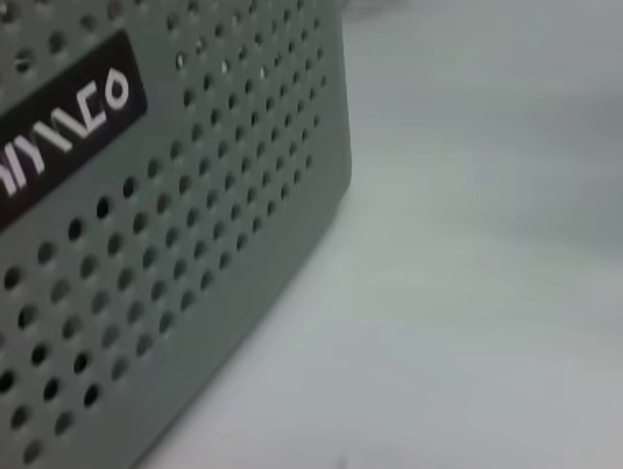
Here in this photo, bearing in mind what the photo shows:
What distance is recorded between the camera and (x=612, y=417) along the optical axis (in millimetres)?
272

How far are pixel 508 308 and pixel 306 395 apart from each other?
7.3 centimetres

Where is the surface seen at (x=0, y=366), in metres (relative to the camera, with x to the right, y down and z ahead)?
(-0.066, 0.028, 0.218)

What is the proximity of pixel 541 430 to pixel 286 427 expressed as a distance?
0.07 m

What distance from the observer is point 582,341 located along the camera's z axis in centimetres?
30.1

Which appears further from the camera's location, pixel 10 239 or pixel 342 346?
pixel 342 346

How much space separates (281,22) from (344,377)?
11.0 centimetres

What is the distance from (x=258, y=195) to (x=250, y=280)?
2.7 centimetres

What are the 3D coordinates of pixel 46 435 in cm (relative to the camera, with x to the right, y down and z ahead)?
(-6.1, 4.6, 23.3)

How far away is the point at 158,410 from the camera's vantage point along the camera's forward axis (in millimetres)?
271

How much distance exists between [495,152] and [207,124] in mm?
172

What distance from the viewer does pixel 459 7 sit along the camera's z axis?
21.96 inches

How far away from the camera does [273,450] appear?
0.916 ft

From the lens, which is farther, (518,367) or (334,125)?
(334,125)

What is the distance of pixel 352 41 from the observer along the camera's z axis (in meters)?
0.53

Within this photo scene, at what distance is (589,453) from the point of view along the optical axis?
0.26m

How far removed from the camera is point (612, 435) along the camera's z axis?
0.27m

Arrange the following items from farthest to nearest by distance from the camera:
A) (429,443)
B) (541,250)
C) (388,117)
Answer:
1. (388,117)
2. (541,250)
3. (429,443)

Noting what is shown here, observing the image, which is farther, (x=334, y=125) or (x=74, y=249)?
(x=334, y=125)

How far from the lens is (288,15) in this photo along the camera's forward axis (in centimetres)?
31.1

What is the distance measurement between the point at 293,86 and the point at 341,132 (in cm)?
4.7

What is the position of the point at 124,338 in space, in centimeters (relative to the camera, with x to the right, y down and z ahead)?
(-4.7, 2.6, 25.2)

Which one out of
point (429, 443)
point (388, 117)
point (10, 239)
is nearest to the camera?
point (10, 239)
